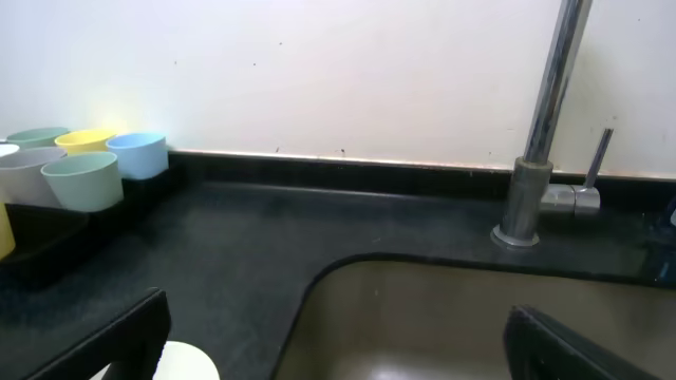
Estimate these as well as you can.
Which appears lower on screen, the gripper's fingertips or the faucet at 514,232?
the gripper's fingertips
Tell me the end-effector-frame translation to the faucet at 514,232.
right 7.4 in, down 5.5 in, forward 9.4 in
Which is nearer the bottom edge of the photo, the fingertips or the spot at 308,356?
the spot at 308,356
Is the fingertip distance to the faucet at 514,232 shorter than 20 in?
yes
